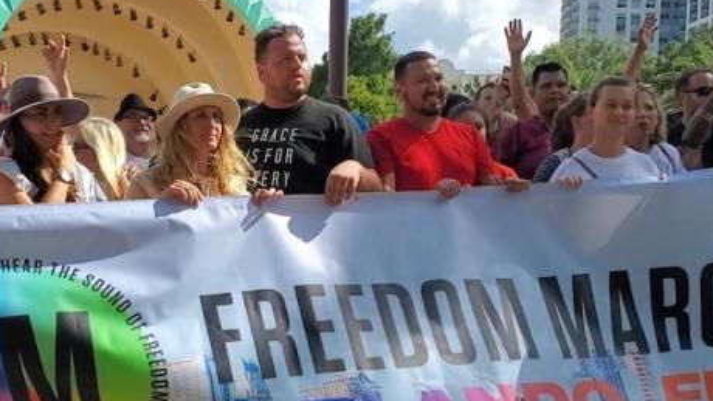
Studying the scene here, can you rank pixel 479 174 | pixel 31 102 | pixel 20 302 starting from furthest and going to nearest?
pixel 479 174 → pixel 31 102 → pixel 20 302

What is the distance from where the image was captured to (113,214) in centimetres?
292

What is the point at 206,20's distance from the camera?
12399 mm

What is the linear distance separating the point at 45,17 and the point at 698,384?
10072 mm

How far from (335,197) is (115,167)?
1.34m

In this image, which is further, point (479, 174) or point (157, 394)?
point (479, 174)

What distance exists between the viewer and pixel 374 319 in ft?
10.0

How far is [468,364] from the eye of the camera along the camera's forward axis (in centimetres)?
308

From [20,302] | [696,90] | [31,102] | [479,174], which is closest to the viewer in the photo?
[20,302]

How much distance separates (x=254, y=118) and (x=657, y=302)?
1.71 meters

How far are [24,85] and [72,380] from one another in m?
1.24

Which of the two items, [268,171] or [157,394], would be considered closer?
[157,394]

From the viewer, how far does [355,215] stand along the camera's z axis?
318cm

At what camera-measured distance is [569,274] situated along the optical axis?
332 centimetres

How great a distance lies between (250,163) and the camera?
3.51 m

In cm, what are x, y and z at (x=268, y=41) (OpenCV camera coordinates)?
(-35, -64, 359)

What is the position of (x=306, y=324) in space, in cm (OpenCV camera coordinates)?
(-17, 42, 298)

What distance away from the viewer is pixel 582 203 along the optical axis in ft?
11.1

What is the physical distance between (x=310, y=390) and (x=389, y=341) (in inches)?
13.2

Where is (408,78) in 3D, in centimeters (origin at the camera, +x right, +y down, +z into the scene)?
(22, -53, 393)

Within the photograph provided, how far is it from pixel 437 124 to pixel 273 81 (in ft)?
2.71

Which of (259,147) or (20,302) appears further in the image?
(259,147)

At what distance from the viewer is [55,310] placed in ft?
9.03
